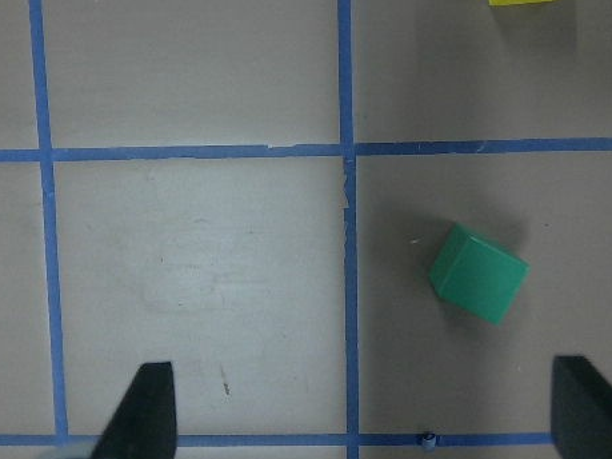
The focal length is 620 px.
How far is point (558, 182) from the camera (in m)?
0.48
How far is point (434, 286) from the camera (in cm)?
45.2
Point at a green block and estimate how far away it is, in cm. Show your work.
Pixel: (476, 275)
Edges: (439, 255), (515, 295)
Size in the image = √((515 − 439)² + (295 − 255)²) = 86 px
Physical size ≈ 5.9 cm
Depth = focal length × physical size / size in the image = 620 × 5.9 / 86 = 42.5 cm
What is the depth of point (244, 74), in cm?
47.4
